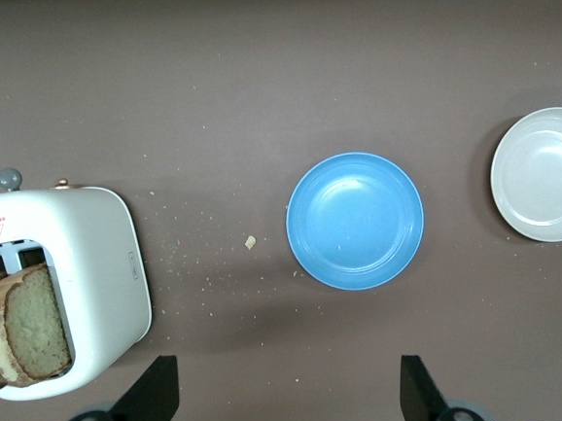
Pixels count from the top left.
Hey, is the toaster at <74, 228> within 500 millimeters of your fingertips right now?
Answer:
yes
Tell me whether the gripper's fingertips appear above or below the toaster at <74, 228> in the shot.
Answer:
below
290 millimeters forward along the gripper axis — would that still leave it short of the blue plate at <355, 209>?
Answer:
yes
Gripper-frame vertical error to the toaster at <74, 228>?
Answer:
up: 33 millimeters
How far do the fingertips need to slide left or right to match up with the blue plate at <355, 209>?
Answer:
right: 70 millimeters
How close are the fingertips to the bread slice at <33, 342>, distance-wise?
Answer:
322 millimeters
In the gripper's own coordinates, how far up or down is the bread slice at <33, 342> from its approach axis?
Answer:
down: 69 millimeters
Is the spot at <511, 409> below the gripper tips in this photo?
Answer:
yes
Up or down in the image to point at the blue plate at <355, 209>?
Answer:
up
